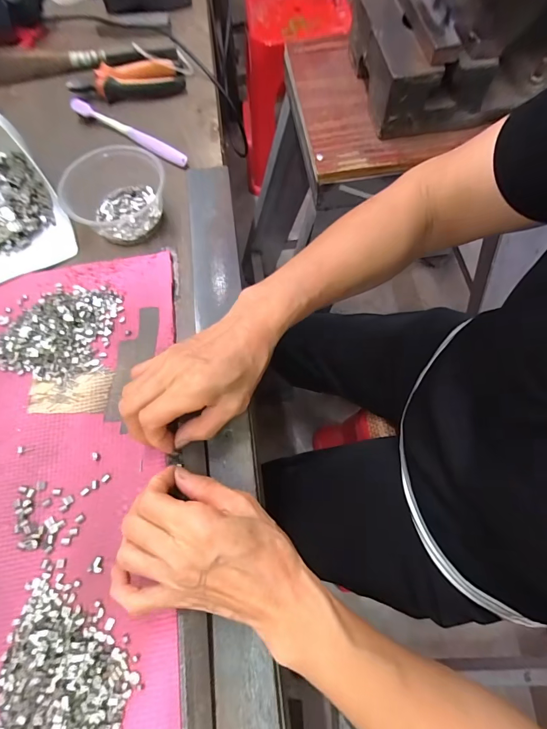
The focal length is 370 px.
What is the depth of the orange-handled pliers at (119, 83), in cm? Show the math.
Opposite edges: (67, 87), (184, 76)
Real size parallel to the image plane ≈ 15.7 cm
Apparent size = sqrt((184 - 67)^2 + (87 - 76)^2) = 118 px
Distance = focal length * real size / apparent size = 370 * 15.7 / 118 = 49.2 cm
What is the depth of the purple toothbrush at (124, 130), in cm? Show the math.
Opposite edges: (70, 102), (188, 164)
Real size parallel to the image plane ≈ 16.7 cm
Apparent size = sqrt((188 - 70)^2 + (164 - 102)^2) = 133 px
Distance = focal length * real size / apparent size = 370 * 16.7 / 133 = 46.5 cm
